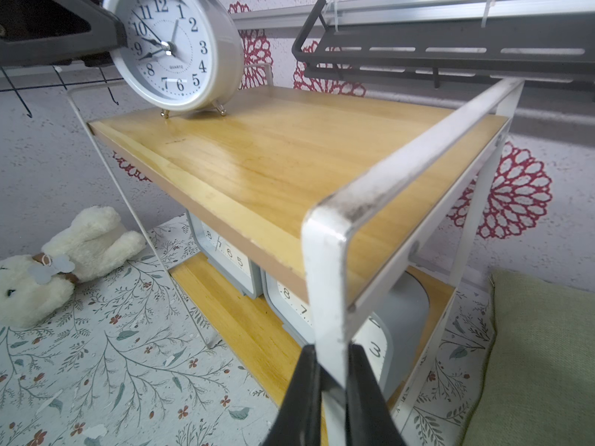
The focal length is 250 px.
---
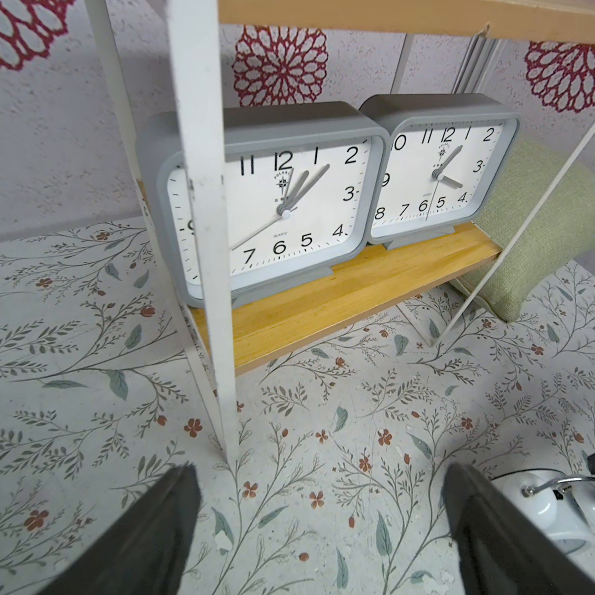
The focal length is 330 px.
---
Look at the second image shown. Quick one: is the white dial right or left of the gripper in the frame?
right

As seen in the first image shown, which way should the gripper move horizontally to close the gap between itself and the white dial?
left

